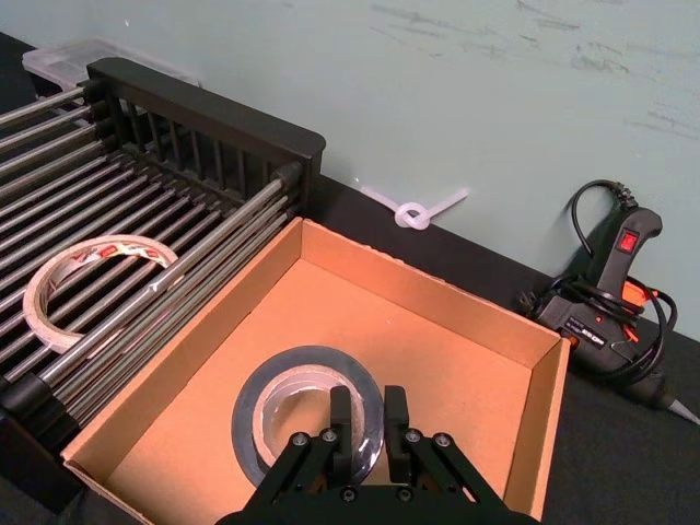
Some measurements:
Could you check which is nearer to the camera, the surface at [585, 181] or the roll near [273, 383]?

roll near [273, 383]

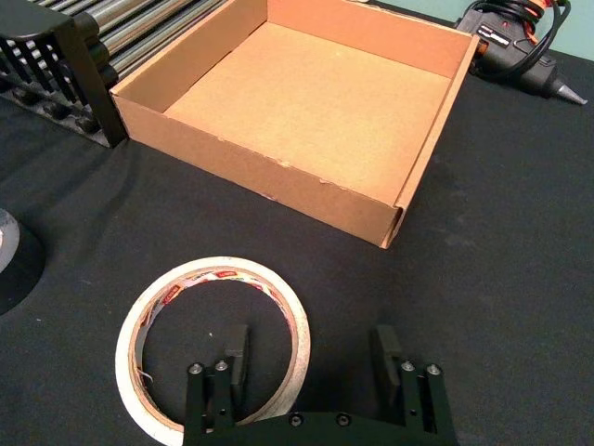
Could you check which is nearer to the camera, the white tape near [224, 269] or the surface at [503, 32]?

white tape near [224, 269]

